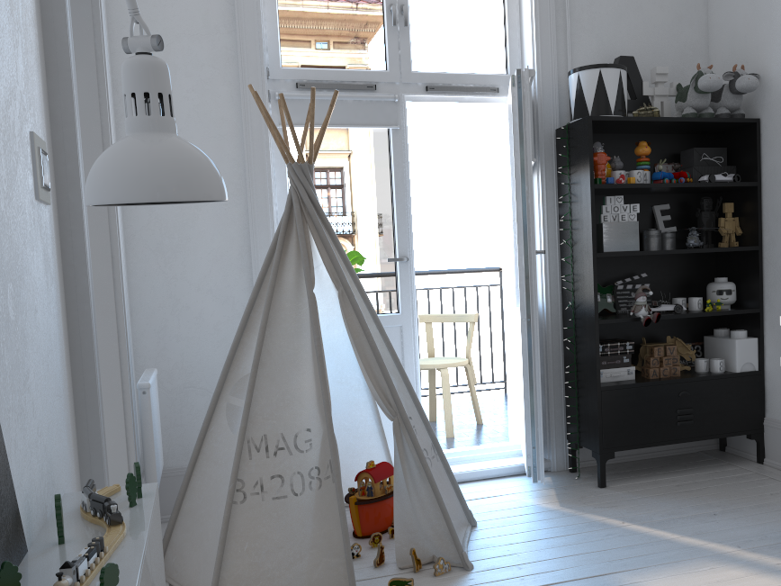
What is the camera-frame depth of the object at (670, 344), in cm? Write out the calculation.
Opposite edges: (639, 352), (696, 353)
Real size parallel to the image plane ≈ 28.5 cm
Size in pixels = √((696 − 639)² + (353 − 352)²) = 57 px
Focal length ≈ 800 px
Distance from the camera = focal length × real size / size in pixels = 800 × 28.5 / 57 = 400.0 cm
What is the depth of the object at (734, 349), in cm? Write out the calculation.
Opposite edges: (704, 351), (758, 351)
Real size parallel to the image plane ≈ 26.9 cm
Size in pixels = 758 − 704 = 54 px
Distance from the camera = focal length × real size / size in pixels = 800 × 26.9 / 54 = 398.5 cm
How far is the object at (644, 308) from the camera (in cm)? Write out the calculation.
Opposite edges: (645, 284), (645, 325)
Real size parallel to the image plane ≈ 19.1 cm
Size in pixels = 325 − 284 = 41 px
Distance from the camera = focal length × real size / size in pixels = 800 × 19.1 / 41 = 372.7 cm
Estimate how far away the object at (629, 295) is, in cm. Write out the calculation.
Opposite edges: (614, 303), (652, 292)
Real size parallel to the image plane ≈ 19.7 cm
Size in pixels = √((652 − 614)² + (303 − 292)²) = 40 px
Distance from the camera = focal length × real size / size in pixels = 800 × 19.7 / 40 = 394.0 cm
